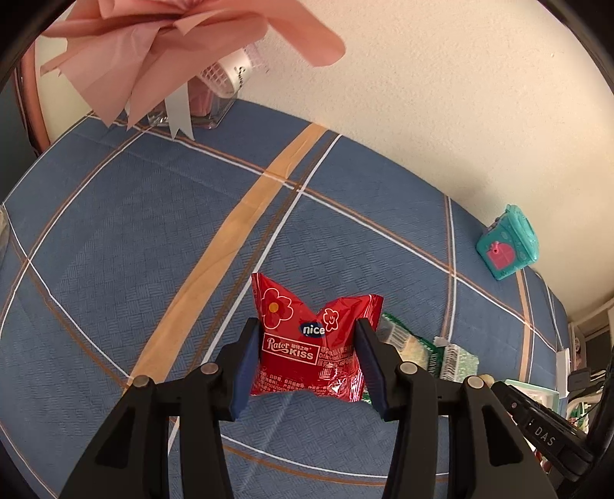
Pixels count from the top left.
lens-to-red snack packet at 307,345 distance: 10.6 cm.
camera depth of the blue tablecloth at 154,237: 17.0 cm.
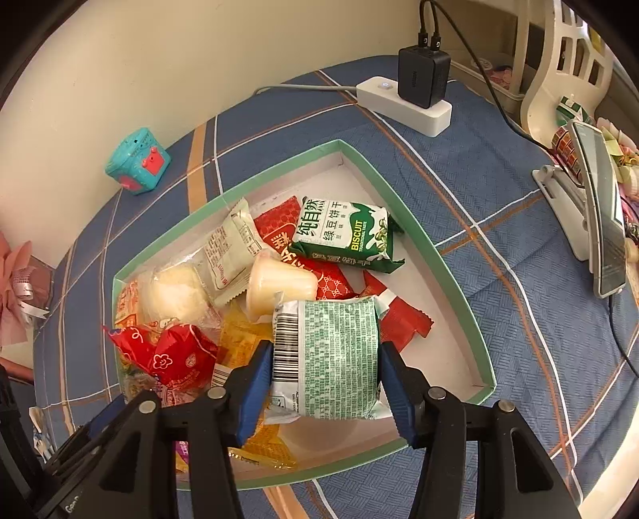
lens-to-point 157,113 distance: 27.2 cm.
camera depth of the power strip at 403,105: 20.5 cm.
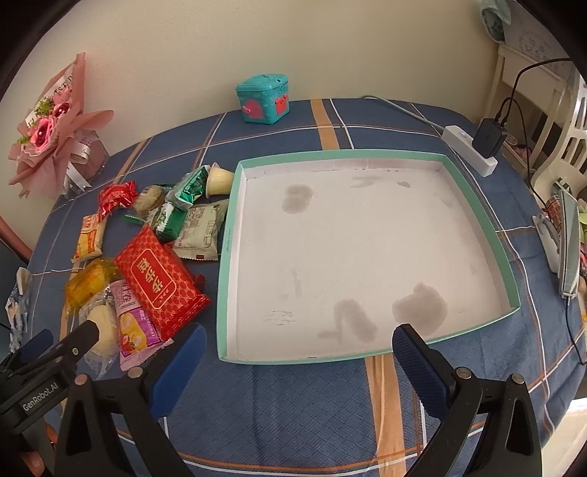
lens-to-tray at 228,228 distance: 20.9 cm.
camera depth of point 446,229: 22.2 cm.
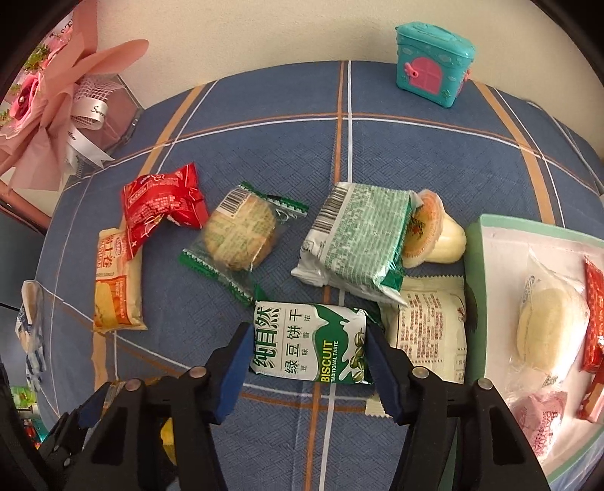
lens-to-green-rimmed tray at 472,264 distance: 11.5 cm.
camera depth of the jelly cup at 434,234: 10.6 cm.
